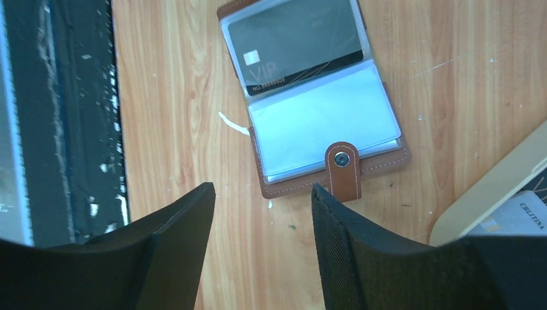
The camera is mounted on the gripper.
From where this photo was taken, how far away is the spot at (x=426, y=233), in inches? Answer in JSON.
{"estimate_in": 8.0}

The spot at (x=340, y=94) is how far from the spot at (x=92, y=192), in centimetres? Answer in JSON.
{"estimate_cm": 24.9}

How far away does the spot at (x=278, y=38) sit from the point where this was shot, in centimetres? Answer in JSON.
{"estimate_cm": 19.6}

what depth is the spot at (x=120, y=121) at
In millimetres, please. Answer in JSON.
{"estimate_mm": 256}

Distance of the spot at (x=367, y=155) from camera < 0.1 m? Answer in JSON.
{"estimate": false}

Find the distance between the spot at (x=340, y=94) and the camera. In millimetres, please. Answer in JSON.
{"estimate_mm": 193}

